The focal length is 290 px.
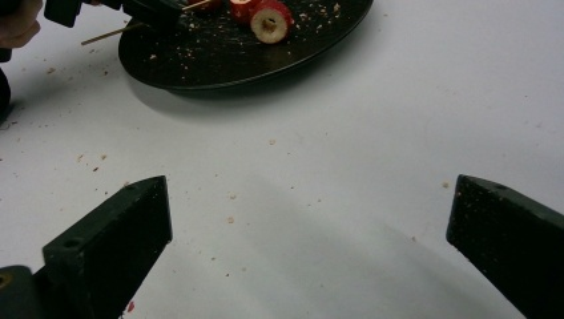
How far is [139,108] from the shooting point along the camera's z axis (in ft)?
0.704

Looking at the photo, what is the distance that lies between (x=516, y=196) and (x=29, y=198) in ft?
0.796

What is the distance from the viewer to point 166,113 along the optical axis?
0.205 meters

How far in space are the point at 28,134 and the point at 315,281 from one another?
244 millimetres

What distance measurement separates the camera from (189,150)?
17.8 cm

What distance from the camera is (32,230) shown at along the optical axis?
16.4cm

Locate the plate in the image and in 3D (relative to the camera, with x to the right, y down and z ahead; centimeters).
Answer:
[220, 63], at (-4.4, -6.9, 20.6)

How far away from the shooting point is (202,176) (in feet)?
0.538

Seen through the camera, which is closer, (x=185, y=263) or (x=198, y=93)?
(x=185, y=263)

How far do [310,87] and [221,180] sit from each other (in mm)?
85

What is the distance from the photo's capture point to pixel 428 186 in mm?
134

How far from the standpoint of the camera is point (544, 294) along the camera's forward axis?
0.209ft

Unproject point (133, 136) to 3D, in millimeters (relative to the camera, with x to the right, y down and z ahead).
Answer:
(-101, -16, 196)

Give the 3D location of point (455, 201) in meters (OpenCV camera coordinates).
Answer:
(0.053, 0.013, 0.087)

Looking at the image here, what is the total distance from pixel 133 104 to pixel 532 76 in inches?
10.20

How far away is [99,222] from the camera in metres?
0.064

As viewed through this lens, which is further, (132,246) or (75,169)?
(75,169)

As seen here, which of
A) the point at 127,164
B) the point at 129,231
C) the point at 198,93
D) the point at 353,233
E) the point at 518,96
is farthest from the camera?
the point at 198,93
